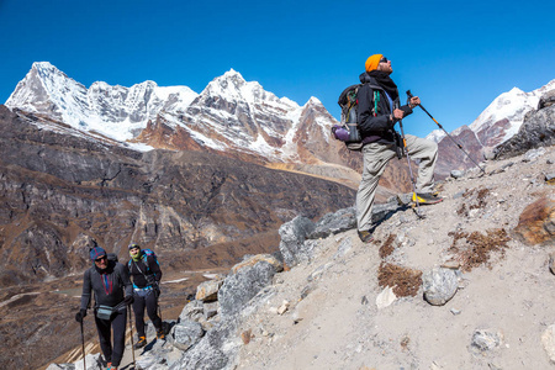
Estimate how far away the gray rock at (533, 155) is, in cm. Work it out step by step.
Edge pixels: (522, 159), (545, 149)
True span ≈ 40.7 cm
Apparent span = √((545 − 522)² + (159 − 149)²) = 25 px
Focal length ≈ 350 px
Depth = focal length × true span ÷ apparent span = 350 × 40.7 ÷ 25 = 569.8 cm
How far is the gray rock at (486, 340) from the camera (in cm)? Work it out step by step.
Edge pixels: (471, 340), (502, 340)
True span ≈ 22.9 cm
Apparent span = 502 − 471 = 31 px
Depth = focal length × true span ÷ apparent span = 350 × 22.9 ÷ 31 = 258.5 cm
